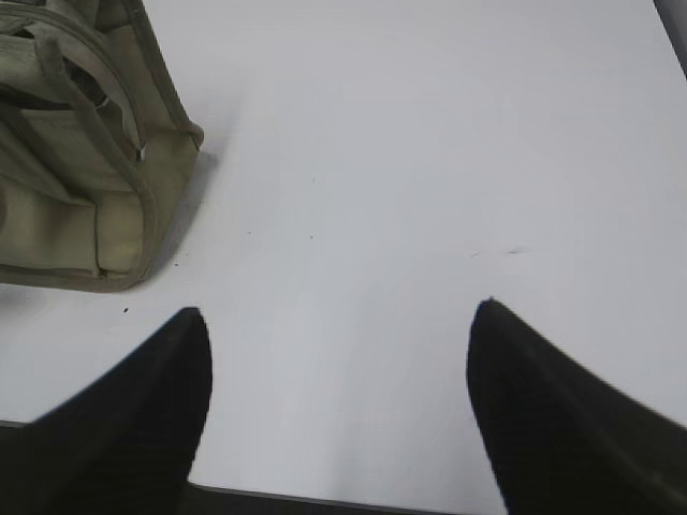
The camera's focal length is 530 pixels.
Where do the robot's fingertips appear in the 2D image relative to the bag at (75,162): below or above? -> below
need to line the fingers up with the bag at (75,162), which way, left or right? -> left
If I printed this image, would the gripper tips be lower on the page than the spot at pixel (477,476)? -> no
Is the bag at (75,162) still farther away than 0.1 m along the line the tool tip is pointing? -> yes
